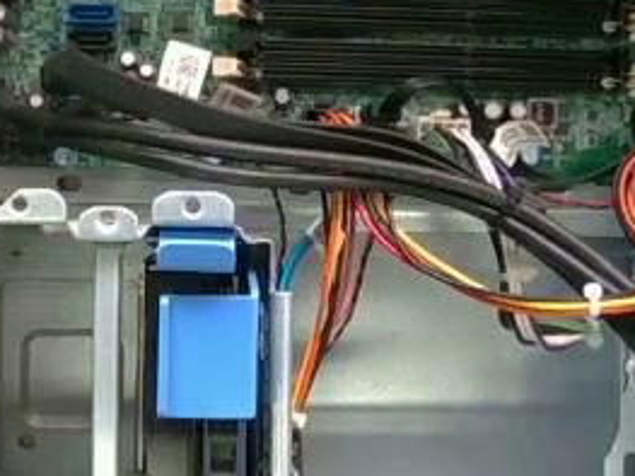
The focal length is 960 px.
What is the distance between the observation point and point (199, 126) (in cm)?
27.3

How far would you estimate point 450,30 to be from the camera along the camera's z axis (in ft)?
1.14

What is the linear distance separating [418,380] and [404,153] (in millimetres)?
116

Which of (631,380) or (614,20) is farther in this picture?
(614,20)

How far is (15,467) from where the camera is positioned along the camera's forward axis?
0.35 m

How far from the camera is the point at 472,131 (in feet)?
1.11

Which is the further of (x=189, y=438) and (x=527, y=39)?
(x=527, y=39)

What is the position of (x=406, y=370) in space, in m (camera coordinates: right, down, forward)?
(0.034, 0.051, 0.373)

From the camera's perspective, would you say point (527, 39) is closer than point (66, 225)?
No

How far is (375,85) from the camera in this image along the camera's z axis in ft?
1.13

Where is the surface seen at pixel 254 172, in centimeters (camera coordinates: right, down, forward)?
(-1.8, -1.9, 27.7)

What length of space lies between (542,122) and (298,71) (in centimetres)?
9.1

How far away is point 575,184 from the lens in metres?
0.36

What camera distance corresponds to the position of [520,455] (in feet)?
1.24

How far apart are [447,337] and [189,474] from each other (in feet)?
0.60

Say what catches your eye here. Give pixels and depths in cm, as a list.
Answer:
- disk [211, 353]: 20.6 cm

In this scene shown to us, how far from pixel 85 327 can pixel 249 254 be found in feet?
0.52

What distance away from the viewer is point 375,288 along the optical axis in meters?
0.37
